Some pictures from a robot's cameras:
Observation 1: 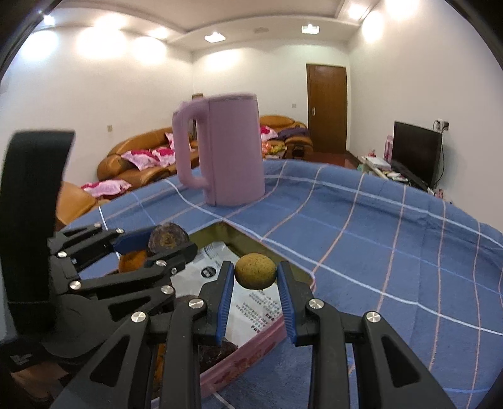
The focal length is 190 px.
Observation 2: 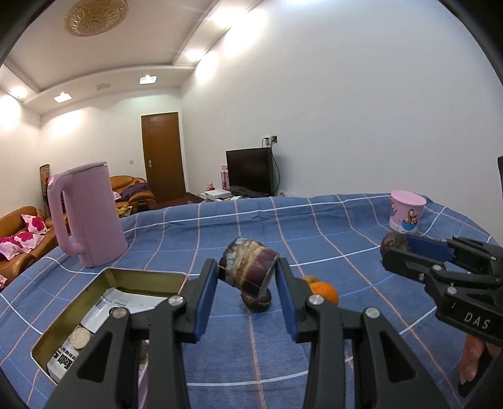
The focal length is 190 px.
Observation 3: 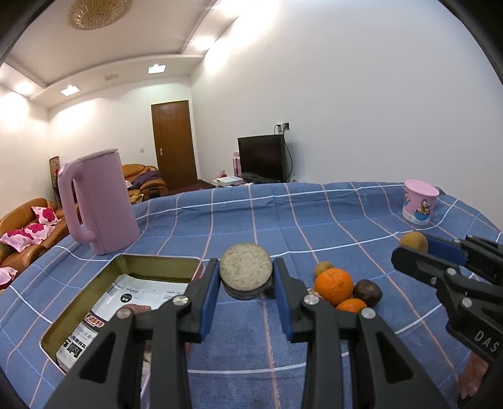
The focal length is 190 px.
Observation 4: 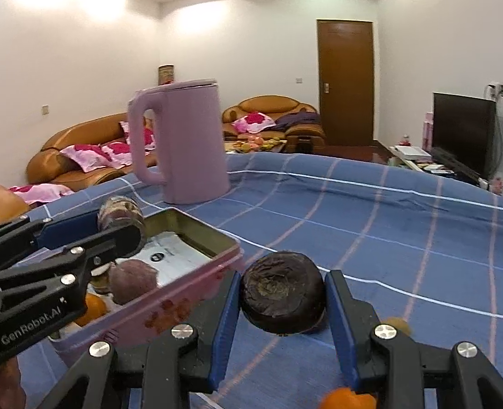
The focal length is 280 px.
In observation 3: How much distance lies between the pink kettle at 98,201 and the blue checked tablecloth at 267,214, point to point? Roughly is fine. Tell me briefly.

Roughly 0.36 m in a straight line.

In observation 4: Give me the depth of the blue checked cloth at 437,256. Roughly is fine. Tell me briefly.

Approximately 0.28 m.

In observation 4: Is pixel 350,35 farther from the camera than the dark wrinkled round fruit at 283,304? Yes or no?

Yes

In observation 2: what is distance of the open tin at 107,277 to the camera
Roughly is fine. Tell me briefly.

The camera is 0.23 m from the open tin at 107,277.

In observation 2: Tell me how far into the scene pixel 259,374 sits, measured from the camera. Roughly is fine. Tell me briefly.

I'd estimate 0.13 m.

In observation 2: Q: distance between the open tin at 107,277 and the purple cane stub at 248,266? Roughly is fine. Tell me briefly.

Approximately 0.25 m.

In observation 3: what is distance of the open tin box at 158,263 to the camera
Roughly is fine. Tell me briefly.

0.24 m, roughly.

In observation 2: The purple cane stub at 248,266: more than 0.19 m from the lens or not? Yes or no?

No

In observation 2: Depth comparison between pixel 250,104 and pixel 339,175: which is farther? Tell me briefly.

It's pixel 250,104.

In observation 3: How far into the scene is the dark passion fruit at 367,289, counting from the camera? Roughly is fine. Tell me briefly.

The depth is 0.17 m.

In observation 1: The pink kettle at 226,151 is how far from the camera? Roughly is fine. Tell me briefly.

I'd estimate 0.33 m.

